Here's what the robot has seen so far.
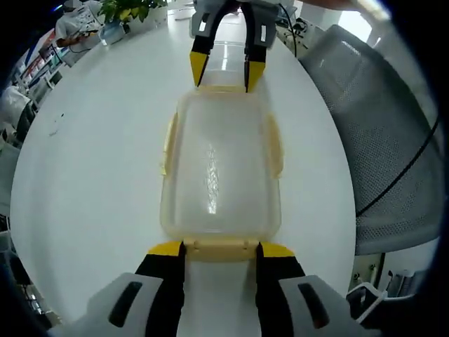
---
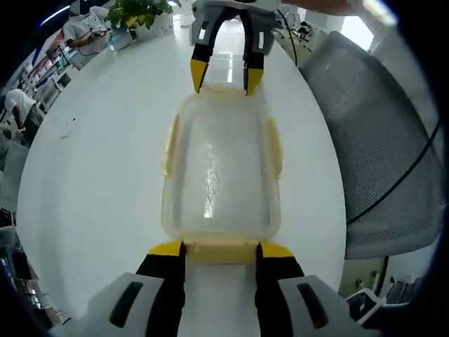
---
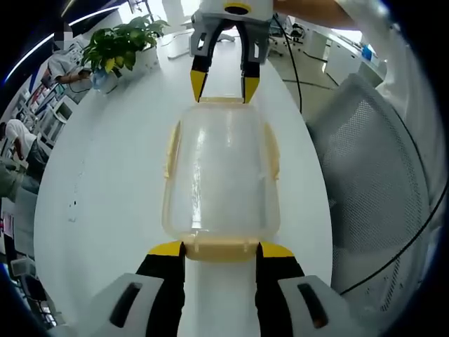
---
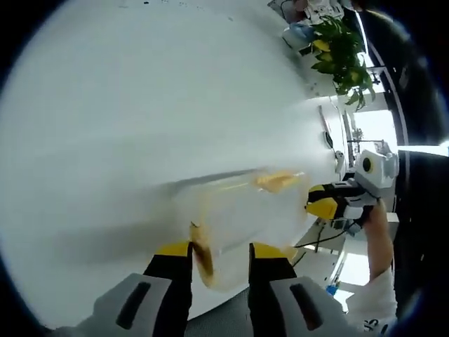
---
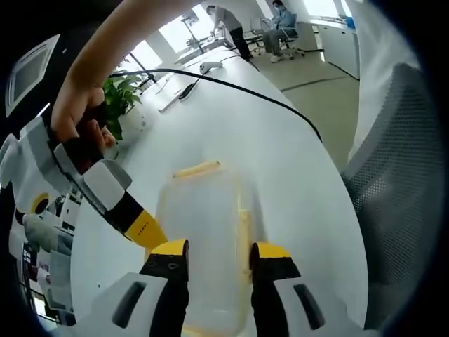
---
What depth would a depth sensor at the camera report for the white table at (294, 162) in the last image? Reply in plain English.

The white table at (294, 162) in the last image lies at roughly 0.200 metres from the camera.

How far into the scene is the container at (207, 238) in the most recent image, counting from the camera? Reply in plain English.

The range from the camera to the container at (207, 238) in the most recent image is 0.183 metres.

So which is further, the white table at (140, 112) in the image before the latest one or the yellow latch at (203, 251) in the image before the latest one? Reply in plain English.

Comparing the white table at (140, 112) in the image before the latest one with the yellow latch at (203, 251) in the image before the latest one, the object at greater depth is the white table.

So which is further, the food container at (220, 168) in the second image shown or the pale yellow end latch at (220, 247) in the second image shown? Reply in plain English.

Measured from the camera, the farther of the food container at (220, 168) in the second image shown and the pale yellow end latch at (220, 247) in the second image shown is the food container.

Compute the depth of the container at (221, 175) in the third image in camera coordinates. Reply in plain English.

The distance between the camera and the container at (221, 175) in the third image comes out to 0.163 metres.

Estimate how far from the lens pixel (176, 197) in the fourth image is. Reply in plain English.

Seen from the camera, pixel (176, 197) in the fourth image lies at a depth of 0.159 metres.

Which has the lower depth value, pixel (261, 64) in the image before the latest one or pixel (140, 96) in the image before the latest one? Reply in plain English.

Of pixel (261, 64) in the image before the latest one and pixel (140, 96) in the image before the latest one, the camera is closer to pixel (140, 96) in the image before the latest one.

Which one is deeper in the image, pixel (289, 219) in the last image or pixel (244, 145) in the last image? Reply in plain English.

Between pixel (289, 219) in the last image and pixel (244, 145) in the last image, the one that lies farther from the camera is pixel (244, 145) in the last image.

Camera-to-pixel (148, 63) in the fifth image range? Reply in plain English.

The distance between the lens and pixel (148, 63) in the fifth image is 2.979 metres.

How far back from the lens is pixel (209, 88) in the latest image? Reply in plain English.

The camera is separated from pixel (209, 88) in the latest image by 0.480 metres.

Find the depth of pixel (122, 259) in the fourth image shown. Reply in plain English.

In camera coordinates, pixel (122, 259) in the fourth image shown has a depth of 0.115 metres.

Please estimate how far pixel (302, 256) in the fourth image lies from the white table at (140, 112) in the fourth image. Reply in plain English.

Taking depth into account, pixel (302, 256) in the fourth image and the white table at (140, 112) in the fourth image are 3.146 metres apart.

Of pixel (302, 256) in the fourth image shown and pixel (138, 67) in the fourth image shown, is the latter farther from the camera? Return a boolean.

False

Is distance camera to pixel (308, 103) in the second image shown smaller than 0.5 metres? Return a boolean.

True

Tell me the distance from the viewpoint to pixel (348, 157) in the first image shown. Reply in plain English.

Pixel (348, 157) in the first image shown is at a depth of 0.179 metres.

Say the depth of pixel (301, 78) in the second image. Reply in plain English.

Along the camera's viewing axis, pixel (301, 78) in the second image is 0.258 metres out.

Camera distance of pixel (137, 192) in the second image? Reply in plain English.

The distance between the camera and pixel (137, 192) in the second image comes out to 0.163 metres.

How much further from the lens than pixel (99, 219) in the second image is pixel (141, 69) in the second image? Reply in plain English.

Taking pixel (99, 219) in the second image as the reference, pixel (141, 69) in the second image is farther away by 0.129 metres.

